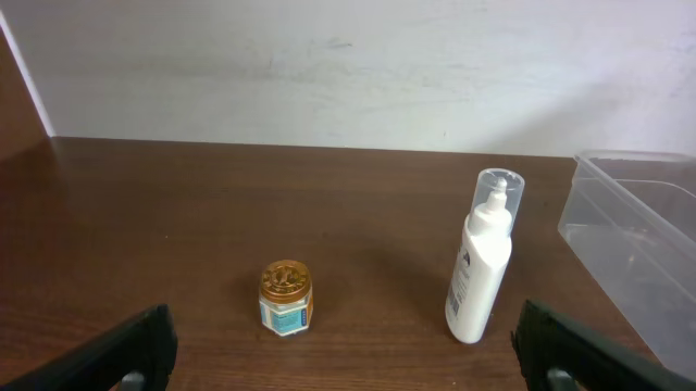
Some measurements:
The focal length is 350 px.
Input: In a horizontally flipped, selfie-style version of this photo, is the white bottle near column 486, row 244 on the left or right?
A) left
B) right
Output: A) left
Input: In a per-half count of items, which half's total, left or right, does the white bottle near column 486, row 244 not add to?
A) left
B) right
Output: A) left
